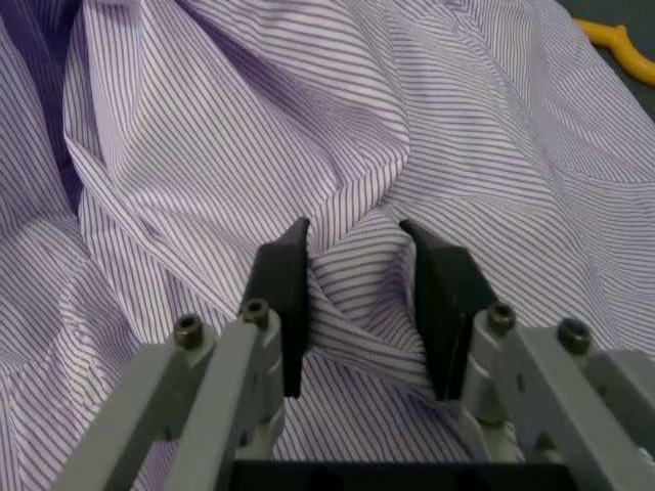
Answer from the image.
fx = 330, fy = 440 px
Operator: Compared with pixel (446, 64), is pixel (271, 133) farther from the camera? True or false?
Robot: False.
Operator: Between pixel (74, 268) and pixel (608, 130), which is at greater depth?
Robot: pixel (608, 130)
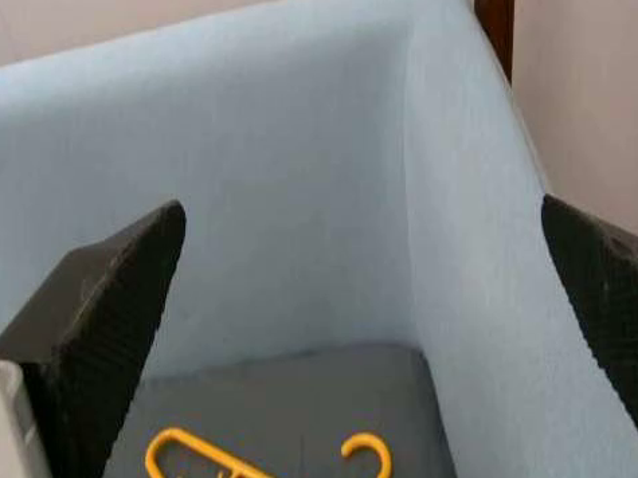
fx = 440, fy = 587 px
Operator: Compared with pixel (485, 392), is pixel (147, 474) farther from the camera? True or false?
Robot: True.
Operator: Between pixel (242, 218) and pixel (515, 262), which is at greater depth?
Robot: pixel (242, 218)
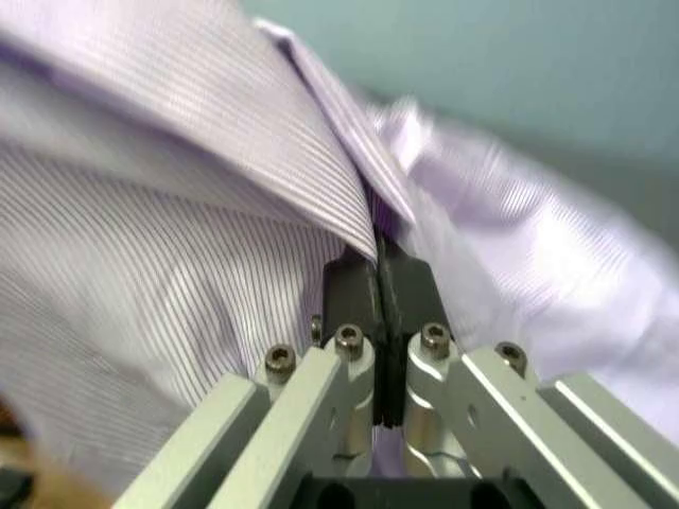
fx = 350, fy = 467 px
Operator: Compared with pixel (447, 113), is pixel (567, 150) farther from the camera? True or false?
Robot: False.
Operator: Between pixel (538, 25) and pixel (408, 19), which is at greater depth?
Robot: pixel (408, 19)
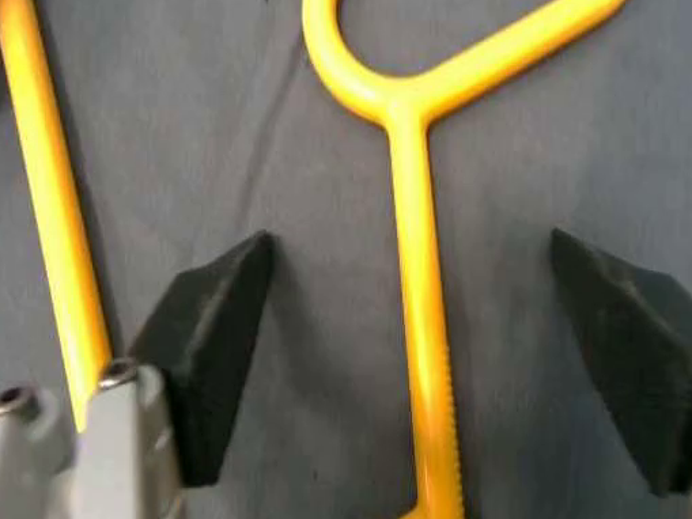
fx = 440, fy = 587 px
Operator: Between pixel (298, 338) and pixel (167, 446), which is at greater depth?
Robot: pixel (298, 338)
